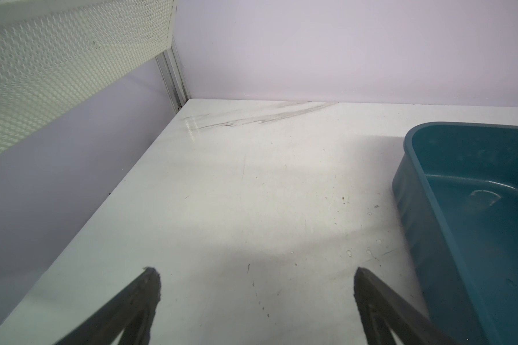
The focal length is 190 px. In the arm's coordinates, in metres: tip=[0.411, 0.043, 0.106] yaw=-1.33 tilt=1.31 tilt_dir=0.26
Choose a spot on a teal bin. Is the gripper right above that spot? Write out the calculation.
Teal bin: pixel (466, 183)
Where the gripper would land: (266, 328)
Offset right in the picture: about 0.232 m
Offset up in the picture: about 0.115 m
Picture right, in the arm's axes = (cos(yaw), sin(yaw)) = (cos(-1.33), sin(-1.33)) = (0.238, -0.971)
Picture up, in the arm's axes = (-sin(yaw), cos(yaw)) = (0.971, 0.238)
Move = offset right * picture right + offset up * picture up = 0.232 * (0.238, -0.971) + 0.115 * (0.971, 0.238) = (0.167, -0.198) m
Target = tip + move = (0.411, 0.043) + (0.167, -0.198) = (0.578, -0.155) m
Distance to move = sqrt(0.167^2 + (-0.198)^2) = 0.259 m
Lined up (within 0.02 m)? 0.259 >= 0.02, so no
